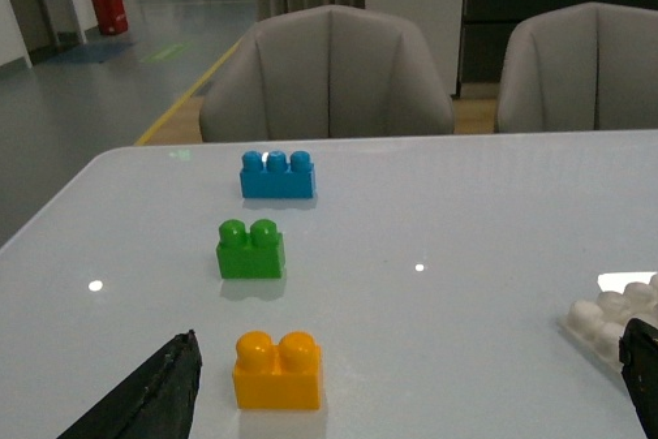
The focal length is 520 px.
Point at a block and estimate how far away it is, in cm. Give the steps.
Pixel: (275, 377)
Endpoints: (233, 370), (321, 370)
Apparent size = 321 - 233 = 88 px
Actual size: about 6.6 cm
Depth = focal length * actual size / apparent size = 520 * 6.6 / 88 = 39.0 cm
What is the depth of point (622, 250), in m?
0.577
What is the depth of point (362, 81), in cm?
101.9
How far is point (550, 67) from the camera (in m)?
1.000
